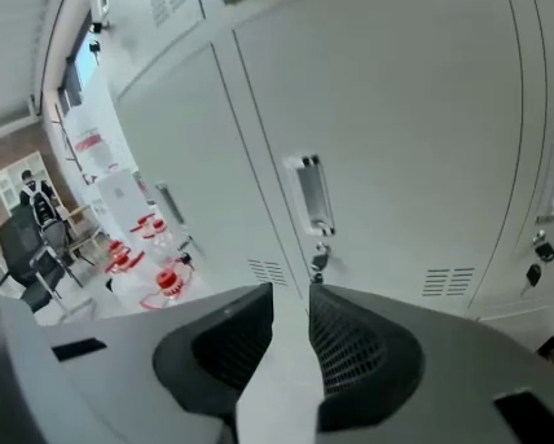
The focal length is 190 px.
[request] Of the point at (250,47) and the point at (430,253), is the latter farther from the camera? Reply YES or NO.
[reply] YES
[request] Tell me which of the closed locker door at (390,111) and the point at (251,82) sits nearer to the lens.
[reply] The closed locker door at (390,111)
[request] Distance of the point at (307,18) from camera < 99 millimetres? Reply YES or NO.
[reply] NO
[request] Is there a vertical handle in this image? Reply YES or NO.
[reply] YES
